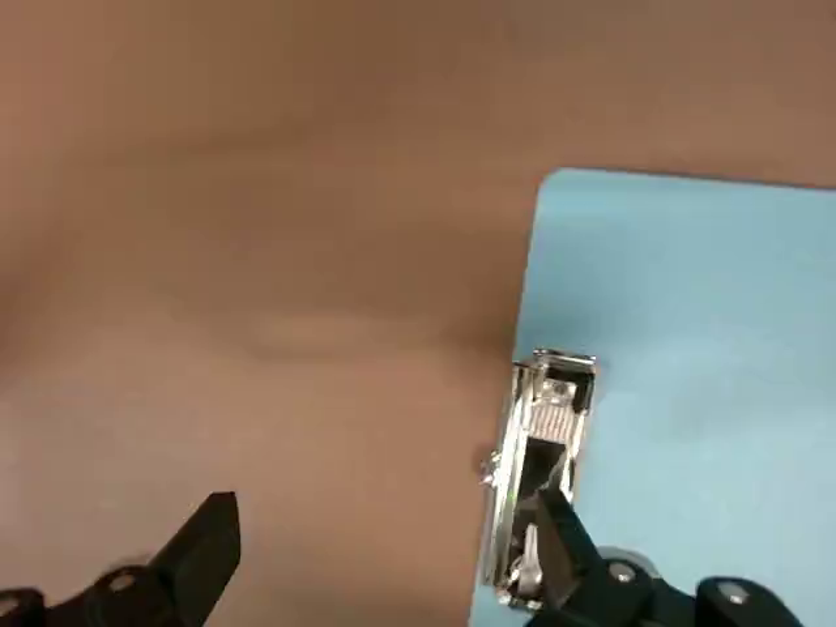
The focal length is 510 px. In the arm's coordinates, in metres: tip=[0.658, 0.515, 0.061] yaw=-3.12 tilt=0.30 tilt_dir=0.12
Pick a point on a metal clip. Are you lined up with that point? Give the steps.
Metal clip: at (546, 410)
Spot straight below the gripper: (438, 430)
Offset right in the picture ≈ 0.042 m
Offset up in the picture ≈ 0.013 m
Picture right, in the arm's axes = (cos(yaw), sin(yaw)) = (cos(-3.12), sin(-3.12)) = (-1.000, -0.022)
Picture up, in the arm's axes = (-sin(yaw), cos(yaw)) = (0.022, -1.000)
Move = offset right × picture right + offset up × picture up = 0.042 × (-1.000, -0.022) + 0.013 × (0.022, -1.000) = (-0.042, -0.014) m
New position = tip + move = (0.658, 0.515) + (-0.042, -0.014) = (0.616, 0.501) m
Distance to move = √((-0.042)² + (-0.014)²) = 0.044 m
Lined up (within 0.02 m)? 0.044 ≥ 0.02, so no
